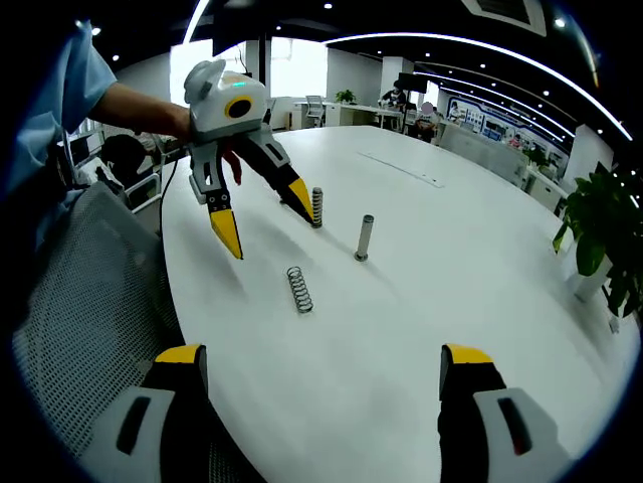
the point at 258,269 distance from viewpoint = 239 millimeters
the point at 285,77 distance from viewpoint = 3430 millimeters
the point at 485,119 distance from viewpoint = 3935 millimeters
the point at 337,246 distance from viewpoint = 275 millimeters
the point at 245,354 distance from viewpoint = 161 millimeters
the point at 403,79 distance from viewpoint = 2561 millimeters
